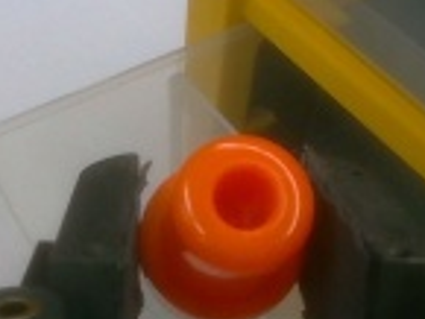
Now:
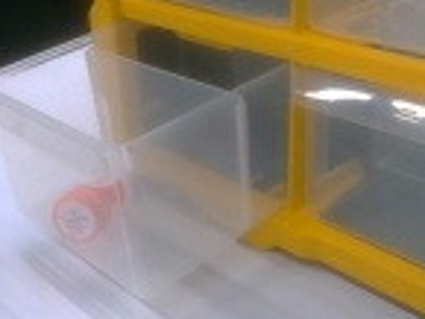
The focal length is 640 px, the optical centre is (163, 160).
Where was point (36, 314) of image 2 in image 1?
out of view
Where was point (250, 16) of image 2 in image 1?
out of view
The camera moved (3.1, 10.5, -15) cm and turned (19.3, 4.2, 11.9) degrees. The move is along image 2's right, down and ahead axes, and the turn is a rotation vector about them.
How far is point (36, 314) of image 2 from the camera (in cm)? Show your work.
Match in image 1: out of view, so can't triangulate
Depth by eye ≈ 31.2 cm
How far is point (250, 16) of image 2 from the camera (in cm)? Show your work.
Match in image 1: out of view, so can't triangulate
Depth by eye ≈ 30.3 cm
